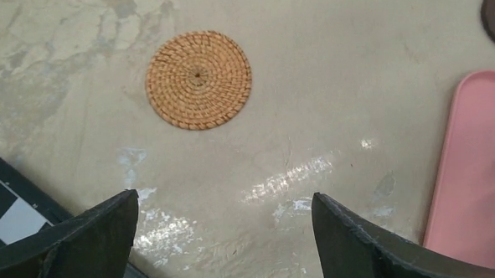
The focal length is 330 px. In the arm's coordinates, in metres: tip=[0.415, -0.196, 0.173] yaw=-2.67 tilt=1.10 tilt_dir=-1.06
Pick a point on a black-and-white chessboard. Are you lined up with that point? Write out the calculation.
Black-and-white chessboard: pixel (8, 209)
Where the gripper would land if it went straight down: (243, 216)
Offset right in the image ~ -0.208 m
Offset up in the image ~ 0.004 m
Image right, in the arm's axes = (cos(yaw), sin(yaw)) = (cos(-2.67), sin(-2.67)) = (-0.891, -0.454)
Image up, in the arm's axes = (-sin(yaw), cos(yaw)) = (0.454, -0.891)
Move = offset right * image right + offset up * image up = -0.208 * (-0.891, -0.454) + 0.004 * (0.454, -0.891) = (0.187, 0.091) m
Goal = tip + move = (0.415, -0.196) + (0.187, 0.091) = (0.602, -0.105) m
Distance to move = sqrt(0.187**2 + 0.091**2) = 0.208 m
Lined up (within 0.02 m)? 0.208 >= 0.02, so no
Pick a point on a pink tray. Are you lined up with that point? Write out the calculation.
Pink tray: pixel (466, 218)
Where the gripper would land if it went straight down: (243, 216)
Offset right in the image ~ 0.203 m
Offset up in the image ~ -0.003 m
Image right, in the arm's axes = (cos(yaw), sin(yaw)) = (cos(-2.67), sin(-2.67)) = (-0.891, -0.454)
Image up, in the arm's axes = (-sin(yaw), cos(yaw)) = (0.454, -0.891)
Move = offset right * image right + offset up * image up = 0.203 * (-0.891, -0.454) + (-0.003) * (0.454, -0.891) = (-0.182, -0.089) m
Goal = tip + move = (0.415, -0.196) + (-0.182, -0.089) = (0.233, -0.285) m
Distance to move = sqrt((-0.182)**2 + (-0.089)**2) = 0.203 m
Lined up (within 0.02 m)? 0.203 >= 0.02, so no
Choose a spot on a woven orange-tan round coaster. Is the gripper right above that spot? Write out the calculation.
Woven orange-tan round coaster: pixel (198, 78)
Where the gripper would land if it went straight down: (243, 216)
Offset right in the image ~ -0.044 m
Offset up in the image ~ 0.136 m
Image right, in the arm's axes = (cos(yaw), sin(yaw)) = (cos(-2.67), sin(-2.67)) = (-0.891, -0.454)
Image up, in the arm's axes = (-sin(yaw), cos(yaw)) = (0.454, -0.891)
Move = offset right * image right + offset up * image up = -0.044 * (-0.891, -0.454) + 0.136 * (0.454, -0.891) = (0.101, -0.101) m
Goal = tip + move = (0.415, -0.196) + (0.101, -0.101) = (0.516, -0.297) m
Distance to move = sqrt(0.101**2 + (-0.101)**2) = 0.143 m
Lined up (within 0.02 m)? 0.143 >= 0.02, so no
